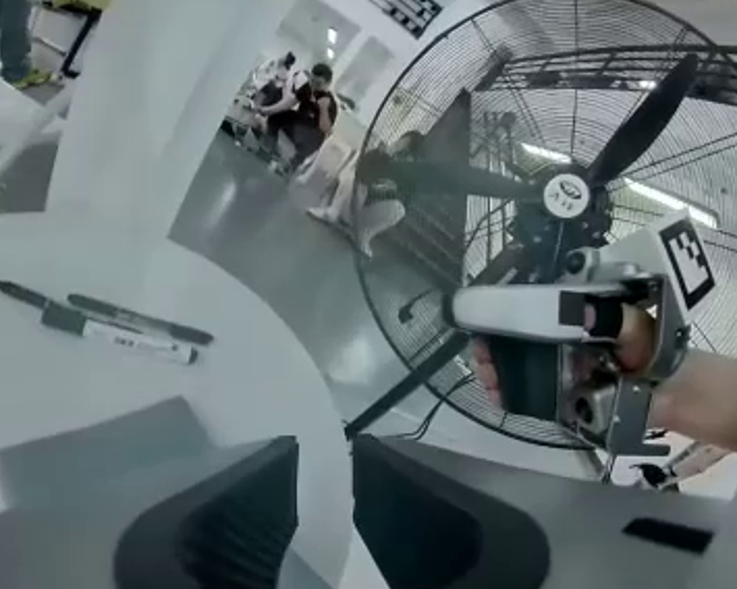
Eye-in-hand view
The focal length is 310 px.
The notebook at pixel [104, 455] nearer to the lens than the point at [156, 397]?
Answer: yep
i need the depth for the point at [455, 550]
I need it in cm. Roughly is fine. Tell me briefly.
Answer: The depth of the point at [455, 550] is 6 centimetres.
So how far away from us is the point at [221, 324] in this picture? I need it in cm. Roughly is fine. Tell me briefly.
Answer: The point at [221, 324] is at a depth of 34 centimetres.
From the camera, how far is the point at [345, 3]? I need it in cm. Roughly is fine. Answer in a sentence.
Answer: As far as I can tell, the point at [345, 3] is 375 centimetres from the camera.
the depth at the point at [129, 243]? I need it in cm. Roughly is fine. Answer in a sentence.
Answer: The point at [129, 243] appears at a camera distance of 31 centimetres.
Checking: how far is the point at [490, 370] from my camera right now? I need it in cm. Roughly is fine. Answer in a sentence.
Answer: The z-distance from the camera to the point at [490, 370] is 20 centimetres.
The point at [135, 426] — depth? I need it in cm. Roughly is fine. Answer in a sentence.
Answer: In this image, the depth of the point at [135, 426] is roughly 20 centimetres.
